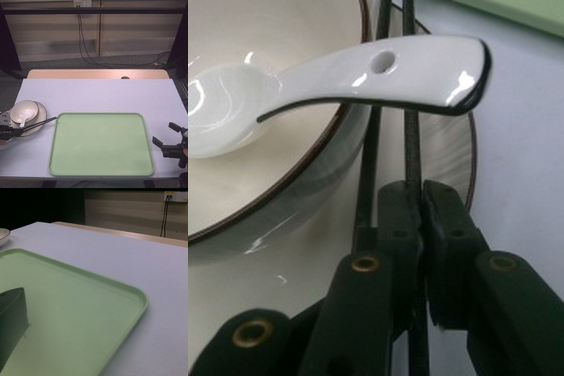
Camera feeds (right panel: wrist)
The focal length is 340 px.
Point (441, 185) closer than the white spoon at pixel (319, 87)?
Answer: no
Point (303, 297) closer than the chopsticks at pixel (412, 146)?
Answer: no
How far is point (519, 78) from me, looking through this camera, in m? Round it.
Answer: about 0.16 m
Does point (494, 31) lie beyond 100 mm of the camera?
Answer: yes
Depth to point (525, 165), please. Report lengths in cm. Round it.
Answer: about 15 cm
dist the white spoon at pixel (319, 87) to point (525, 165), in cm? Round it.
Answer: about 10 cm
